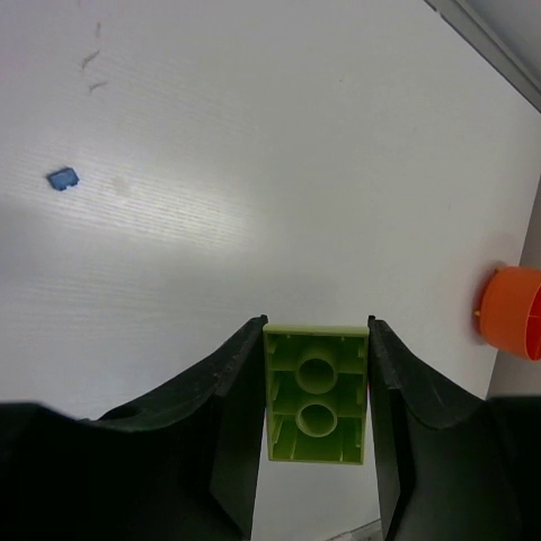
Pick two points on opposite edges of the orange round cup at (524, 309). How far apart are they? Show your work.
Real span ≈ 14.2 cm
Edge pixels: (510, 353), (538, 270)
Span in the image = sqrt((538 - 510)^2 + (353 - 270)^2) = 88 px
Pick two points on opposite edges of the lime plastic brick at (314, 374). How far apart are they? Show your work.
Real span ≈ 4.5 cm
Edge pixels: (312, 461), (316, 326)
Span in the image = sqrt((316 - 312)^2 + (461 - 326)^2) = 135 px
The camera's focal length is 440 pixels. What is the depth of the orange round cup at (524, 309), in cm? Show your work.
Depth = focal length * real span / span in the image = 440 * 14.2 / 88 = 71.0 cm
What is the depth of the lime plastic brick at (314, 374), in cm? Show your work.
Depth = focal length * real span / span in the image = 440 * 4.5 / 135 = 14.7 cm
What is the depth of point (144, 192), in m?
0.343
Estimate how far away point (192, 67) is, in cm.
34.9
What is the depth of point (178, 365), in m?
0.391
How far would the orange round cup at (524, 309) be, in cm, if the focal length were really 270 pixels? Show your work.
Depth = focal length * real span / span in the image = 270 * 14.2 / 88 = 43.6 cm
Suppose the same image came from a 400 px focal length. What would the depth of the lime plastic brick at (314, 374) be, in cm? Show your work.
Depth = focal length * real span / span in the image = 400 * 4.5 / 135 = 13.3 cm
